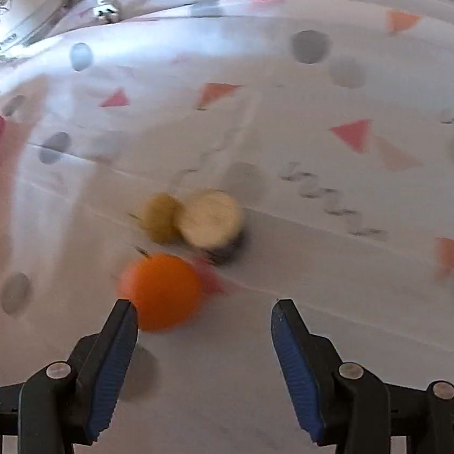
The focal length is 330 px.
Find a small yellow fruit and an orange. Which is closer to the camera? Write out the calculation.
Small yellow fruit: pixel (161, 210), depth ≈ 17.5 cm
Orange: pixel (164, 288), depth ≈ 14.5 cm
Compare the depths: 14.5 < 17.5
Answer: orange
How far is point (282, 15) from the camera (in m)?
0.222
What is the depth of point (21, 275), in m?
0.207
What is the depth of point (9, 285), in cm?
20.6
